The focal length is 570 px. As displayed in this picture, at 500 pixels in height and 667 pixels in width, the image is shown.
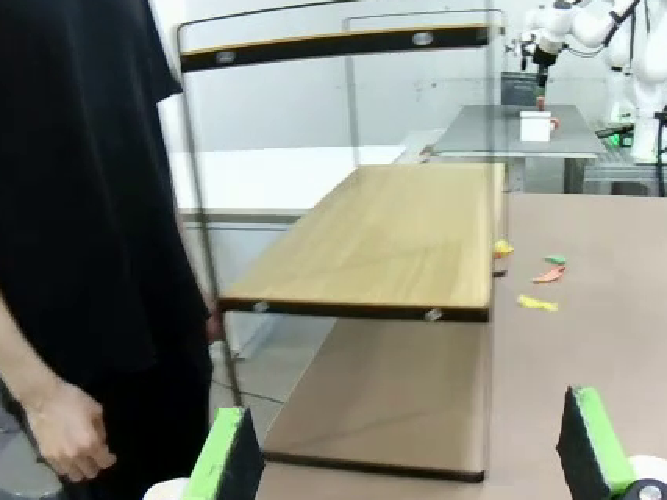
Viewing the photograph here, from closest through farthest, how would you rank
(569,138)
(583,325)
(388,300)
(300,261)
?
(388,300), (300,261), (583,325), (569,138)

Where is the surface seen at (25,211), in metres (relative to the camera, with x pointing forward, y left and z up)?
(0.555, 0.337, 0.040)

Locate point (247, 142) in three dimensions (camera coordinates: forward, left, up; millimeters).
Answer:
(2286, 356, 439)

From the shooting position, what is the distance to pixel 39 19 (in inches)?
20.60

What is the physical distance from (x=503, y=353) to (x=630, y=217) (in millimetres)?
508

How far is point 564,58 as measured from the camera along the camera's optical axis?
9.859 feet

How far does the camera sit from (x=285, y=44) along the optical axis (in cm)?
33.6

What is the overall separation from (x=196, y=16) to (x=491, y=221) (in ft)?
5.725

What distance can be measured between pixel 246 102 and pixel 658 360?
200.4 cm

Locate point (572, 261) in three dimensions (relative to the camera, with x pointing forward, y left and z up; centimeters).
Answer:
(77.8, -34.9, -1.8)

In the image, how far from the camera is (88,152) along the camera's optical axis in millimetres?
590

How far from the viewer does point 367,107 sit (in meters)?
3.571

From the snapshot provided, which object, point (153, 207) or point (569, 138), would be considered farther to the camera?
point (569, 138)

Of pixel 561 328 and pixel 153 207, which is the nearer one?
pixel 561 328

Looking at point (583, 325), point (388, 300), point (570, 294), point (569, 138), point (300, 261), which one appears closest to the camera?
point (388, 300)

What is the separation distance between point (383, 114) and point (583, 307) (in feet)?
10.031

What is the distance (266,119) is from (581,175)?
1.351 meters

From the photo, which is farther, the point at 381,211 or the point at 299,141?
the point at 299,141

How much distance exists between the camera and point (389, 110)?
3.541m

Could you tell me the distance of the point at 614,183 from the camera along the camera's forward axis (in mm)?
1891

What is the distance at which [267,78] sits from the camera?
245.6cm

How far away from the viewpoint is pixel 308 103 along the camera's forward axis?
2.895 meters

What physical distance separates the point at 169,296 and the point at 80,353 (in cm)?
15.6
